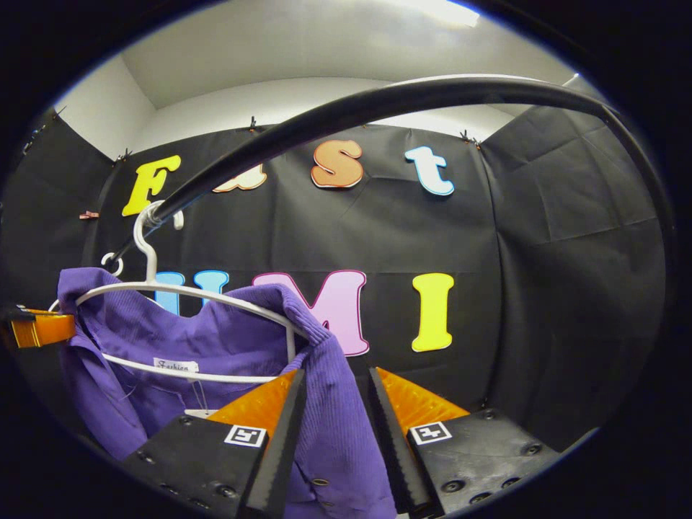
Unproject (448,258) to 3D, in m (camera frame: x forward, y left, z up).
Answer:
(0.793, -0.379, 0.006)

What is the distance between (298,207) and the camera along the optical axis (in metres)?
0.745

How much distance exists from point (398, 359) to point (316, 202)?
2.159 ft

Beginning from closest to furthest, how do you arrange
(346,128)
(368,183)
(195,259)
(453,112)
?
(346,128)
(195,259)
(368,183)
(453,112)

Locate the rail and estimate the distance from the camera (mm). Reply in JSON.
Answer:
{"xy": [375, 109], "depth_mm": 75}

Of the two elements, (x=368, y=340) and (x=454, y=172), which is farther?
(x=454, y=172)

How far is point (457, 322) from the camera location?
0.743 m

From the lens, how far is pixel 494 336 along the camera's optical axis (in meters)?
0.757

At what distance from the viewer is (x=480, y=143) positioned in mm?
977

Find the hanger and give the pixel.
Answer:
[188,292]

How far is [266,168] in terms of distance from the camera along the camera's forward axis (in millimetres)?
757

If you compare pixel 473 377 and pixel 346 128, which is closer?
pixel 346 128

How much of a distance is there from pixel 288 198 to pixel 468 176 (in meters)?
0.808

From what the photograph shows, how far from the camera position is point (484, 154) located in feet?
3.152

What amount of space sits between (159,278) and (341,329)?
25.99 inches

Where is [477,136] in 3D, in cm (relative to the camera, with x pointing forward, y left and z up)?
(101.9, -78.6, 82.3)

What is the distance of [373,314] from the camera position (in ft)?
2.305

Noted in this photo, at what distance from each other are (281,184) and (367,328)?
62.2cm

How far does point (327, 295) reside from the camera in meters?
0.692
